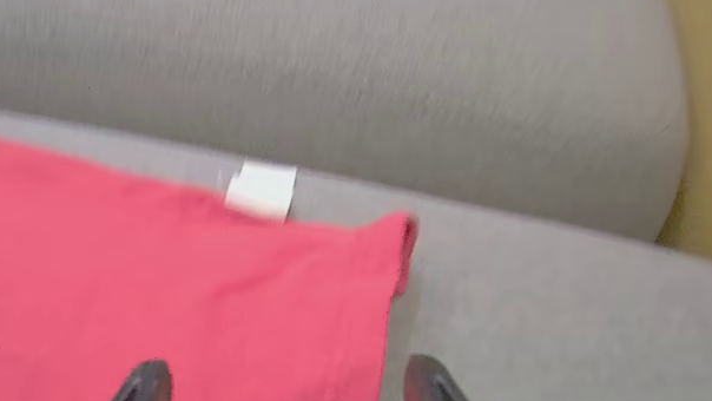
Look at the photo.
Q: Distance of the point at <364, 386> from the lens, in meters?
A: ~0.191 metres.
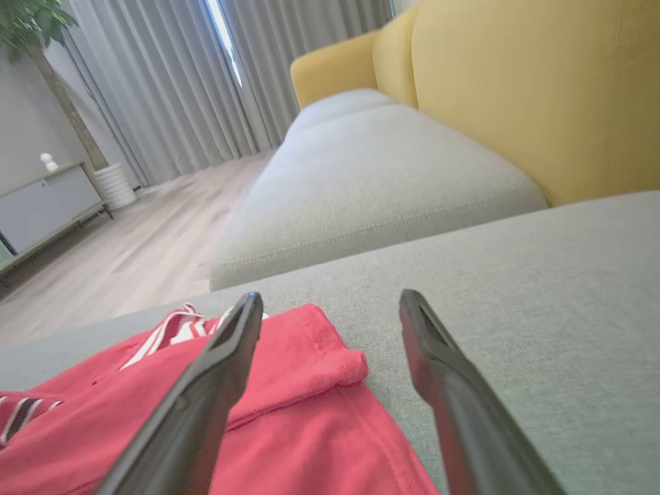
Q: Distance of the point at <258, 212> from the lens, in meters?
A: ~0.637 metres.
